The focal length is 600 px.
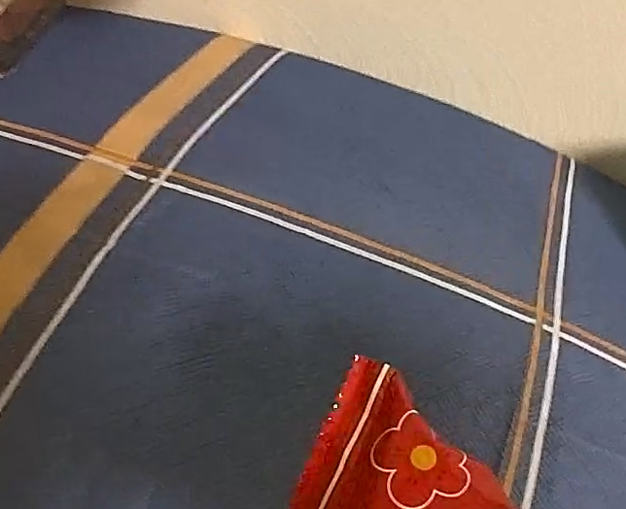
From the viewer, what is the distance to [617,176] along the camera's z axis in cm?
36.9

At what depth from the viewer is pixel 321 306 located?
25.2 centimetres

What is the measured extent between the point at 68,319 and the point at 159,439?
0.219 ft

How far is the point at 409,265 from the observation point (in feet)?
0.904

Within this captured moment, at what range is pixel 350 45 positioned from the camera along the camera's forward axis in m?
0.379

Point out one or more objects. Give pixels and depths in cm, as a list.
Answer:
- blue plaid cloth (42, 381): 20.9 cm

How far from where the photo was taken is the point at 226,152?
0.309 meters

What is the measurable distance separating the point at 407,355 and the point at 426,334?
15 millimetres

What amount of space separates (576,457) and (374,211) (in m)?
0.150

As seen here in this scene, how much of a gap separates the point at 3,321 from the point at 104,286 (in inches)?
1.80

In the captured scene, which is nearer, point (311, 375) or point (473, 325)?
point (311, 375)

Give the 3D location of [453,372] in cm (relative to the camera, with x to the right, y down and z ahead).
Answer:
(5.8, 4.8, 24.0)

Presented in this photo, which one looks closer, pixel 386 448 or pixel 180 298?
pixel 386 448

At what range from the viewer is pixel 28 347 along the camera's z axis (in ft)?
0.715

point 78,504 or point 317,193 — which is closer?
point 78,504

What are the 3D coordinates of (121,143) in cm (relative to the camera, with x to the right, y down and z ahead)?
(-10.1, -6.3, 30.4)

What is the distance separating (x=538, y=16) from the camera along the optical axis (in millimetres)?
327

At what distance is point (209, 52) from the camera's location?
376 millimetres
